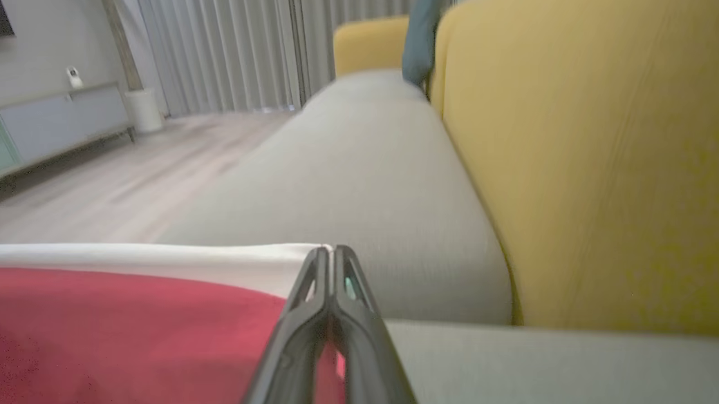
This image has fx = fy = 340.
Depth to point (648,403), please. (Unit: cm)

It's about 21.8 centimeters away.

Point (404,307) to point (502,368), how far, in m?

It's about 0.192 meters.

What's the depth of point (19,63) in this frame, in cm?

The camera is 211.3 centimeters from point (19,63).

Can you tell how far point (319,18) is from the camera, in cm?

Estimated at 331.0 centimeters.

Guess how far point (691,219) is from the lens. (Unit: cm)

I'd say 31.0 centimeters.

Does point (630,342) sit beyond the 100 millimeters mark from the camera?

Yep

